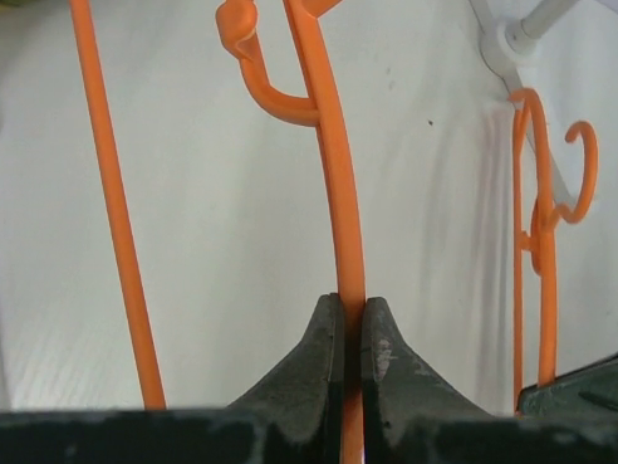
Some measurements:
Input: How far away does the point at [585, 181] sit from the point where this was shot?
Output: 48.8 centimeters
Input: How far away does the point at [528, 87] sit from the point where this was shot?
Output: 51.6 centimeters
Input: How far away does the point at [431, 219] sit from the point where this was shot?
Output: 45.6 centimeters
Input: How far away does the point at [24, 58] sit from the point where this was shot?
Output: 39.4 centimeters
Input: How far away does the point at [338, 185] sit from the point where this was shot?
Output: 13.7 centimeters
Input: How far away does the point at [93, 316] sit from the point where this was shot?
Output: 35.7 centimeters
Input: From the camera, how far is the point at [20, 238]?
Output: 35.9 centimeters
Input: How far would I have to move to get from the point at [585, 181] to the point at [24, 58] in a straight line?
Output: 47.1 centimeters
